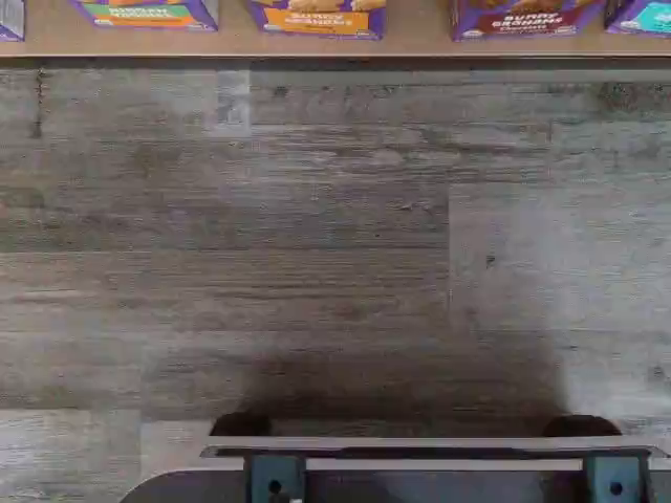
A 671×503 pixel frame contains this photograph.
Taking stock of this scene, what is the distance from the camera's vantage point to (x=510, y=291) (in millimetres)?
784

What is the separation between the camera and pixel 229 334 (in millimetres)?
793

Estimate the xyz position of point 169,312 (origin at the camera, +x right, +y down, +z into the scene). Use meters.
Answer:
(-0.220, 0.063, 0.795)

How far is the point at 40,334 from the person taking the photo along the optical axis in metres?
0.80

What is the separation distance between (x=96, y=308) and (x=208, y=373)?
0.16 m

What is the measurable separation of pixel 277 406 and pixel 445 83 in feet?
1.49

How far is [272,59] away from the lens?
0.73 m

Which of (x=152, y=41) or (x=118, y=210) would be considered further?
(x=118, y=210)

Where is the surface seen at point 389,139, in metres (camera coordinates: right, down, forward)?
(0.056, -0.153, 0.787)

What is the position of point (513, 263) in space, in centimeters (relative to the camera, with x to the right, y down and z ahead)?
(20.9, 0.1, 78.4)

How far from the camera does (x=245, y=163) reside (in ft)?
2.60

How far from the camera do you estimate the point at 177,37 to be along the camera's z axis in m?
0.72

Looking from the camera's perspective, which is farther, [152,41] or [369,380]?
[369,380]

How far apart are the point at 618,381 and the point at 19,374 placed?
2.446 feet

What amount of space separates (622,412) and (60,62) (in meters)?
0.82

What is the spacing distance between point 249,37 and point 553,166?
1.295 feet

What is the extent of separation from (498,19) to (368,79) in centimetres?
19.0

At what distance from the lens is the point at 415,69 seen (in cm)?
78.6

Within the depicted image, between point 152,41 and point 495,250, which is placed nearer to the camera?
point 152,41

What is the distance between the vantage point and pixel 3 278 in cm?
80.0

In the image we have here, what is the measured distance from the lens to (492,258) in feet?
2.57
